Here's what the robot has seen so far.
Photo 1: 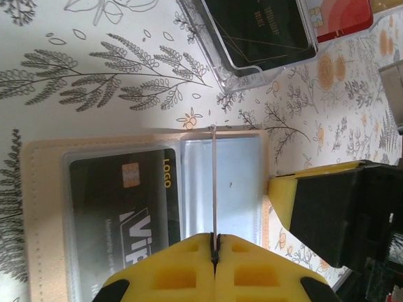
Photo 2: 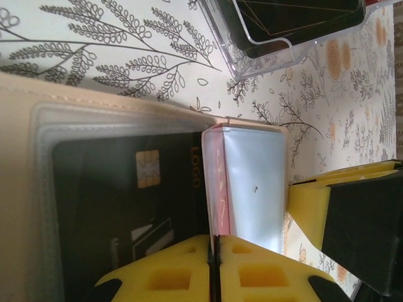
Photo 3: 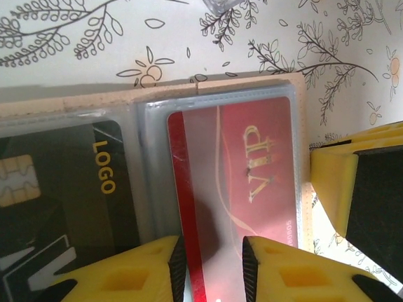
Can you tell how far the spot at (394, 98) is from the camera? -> 7.2 inches, roughly.
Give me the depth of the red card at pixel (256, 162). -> I'd say 4.1 inches.
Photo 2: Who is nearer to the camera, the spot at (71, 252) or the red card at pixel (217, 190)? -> That would be the spot at (71, 252).
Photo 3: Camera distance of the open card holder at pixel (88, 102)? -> Depth: 3.1 inches.
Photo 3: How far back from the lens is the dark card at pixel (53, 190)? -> Its depth is about 2.7 inches.
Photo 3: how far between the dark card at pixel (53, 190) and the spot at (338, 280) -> Best guess: 2.8 inches.
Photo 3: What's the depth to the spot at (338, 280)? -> That's 2.4 inches.
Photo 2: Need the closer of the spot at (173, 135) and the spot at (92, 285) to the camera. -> The spot at (92, 285), it seems.
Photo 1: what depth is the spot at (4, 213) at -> That's 4.2 inches.
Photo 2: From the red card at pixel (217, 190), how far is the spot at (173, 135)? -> 1.2 inches or so.
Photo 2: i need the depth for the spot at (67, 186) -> Looks like 2.9 inches.
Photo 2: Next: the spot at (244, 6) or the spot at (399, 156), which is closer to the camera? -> the spot at (244, 6)
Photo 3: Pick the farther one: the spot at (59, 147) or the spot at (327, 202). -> The spot at (327, 202) is the more distant one.
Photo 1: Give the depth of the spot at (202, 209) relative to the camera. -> Roughly 6.4 inches.
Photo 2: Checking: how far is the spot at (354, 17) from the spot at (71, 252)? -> 5.2 inches or so.
